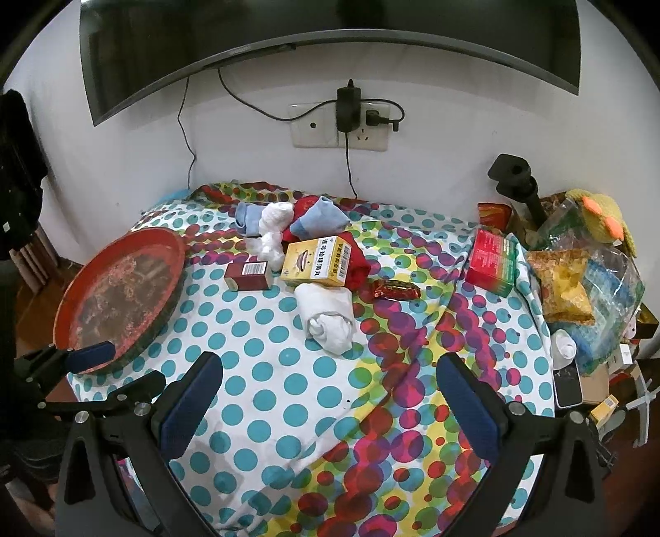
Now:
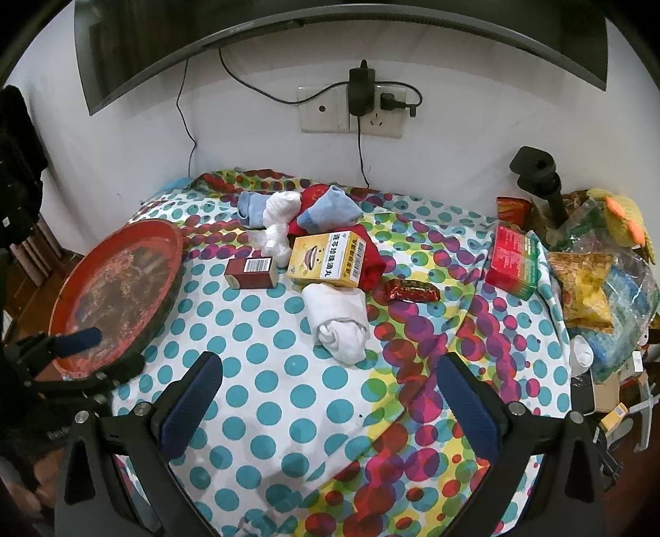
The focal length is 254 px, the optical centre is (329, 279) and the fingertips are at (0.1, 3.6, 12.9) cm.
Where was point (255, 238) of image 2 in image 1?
[252, 245]
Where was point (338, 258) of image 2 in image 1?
[326, 260]
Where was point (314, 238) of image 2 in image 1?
[305, 243]
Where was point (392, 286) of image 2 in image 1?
[377, 285]
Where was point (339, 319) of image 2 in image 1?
[327, 313]
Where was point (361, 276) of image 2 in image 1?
[347, 277]
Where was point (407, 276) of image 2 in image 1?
[391, 277]
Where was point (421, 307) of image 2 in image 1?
[403, 305]
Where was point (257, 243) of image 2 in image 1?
[253, 250]
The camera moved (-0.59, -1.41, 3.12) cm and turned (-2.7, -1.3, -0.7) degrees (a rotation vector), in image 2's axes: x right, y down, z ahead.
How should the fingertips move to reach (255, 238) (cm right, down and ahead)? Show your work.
Match in image 1: (252, 245)
Lens distortion: small
Without the rotation = (252, 245) rotated by (2.7, 1.3, 0.7) degrees = (258, 232)
Disparity in y = 232 - 238 = -6 px, too small to triangulate
Depth by eye ≈ 33.1 cm
Right of the camera ≈ -10.0 cm
Down from the camera ≈ -5.5 cm
From the fingertips = (right, down, depth) - fingertips = (-10.0, -5.5, 33.1) - (0.1, 3.6, 12.9) = (-10.1, -9.1, 20.2) cm
If I closed now, would that point be between the fingertips? no
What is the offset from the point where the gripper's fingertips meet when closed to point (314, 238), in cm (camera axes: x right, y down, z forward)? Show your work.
Match in image 1: (305, 243)
Lens distortion: small
Without the rotation = (305, 243) rotated by (2.7, 1.3, 0.7) degrees = (311, 231)
Disparity in y = 231 - 238 = -7 px, too small to triangulate
Depth by eye ≈ 28.2 cm
Right of the camera = (x - centre x) × depth / focal length = (314 - 329) × 28.2 / 254 = -1.7 cm
Down from the camera = (y - centre y) × depth / focal length = (238 - 279) × 28.2 / 254 = -4.6 cm
From the fingertips = (right, down, depth) - fingertips = (-1.7, -4.6, 28.2) - (0.1, 3.6, 12.9) = (-1.8, -8.2, 15.3) cm
If I closed now, would that point be between the fingertips? no
